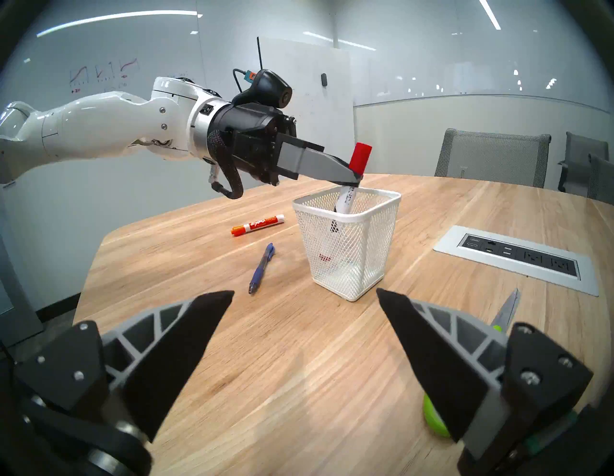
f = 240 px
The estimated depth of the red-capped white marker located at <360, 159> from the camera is 0.230 meters.
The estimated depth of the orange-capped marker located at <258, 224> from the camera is 0.502 meters.
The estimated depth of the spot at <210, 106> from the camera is 0.246 meters.
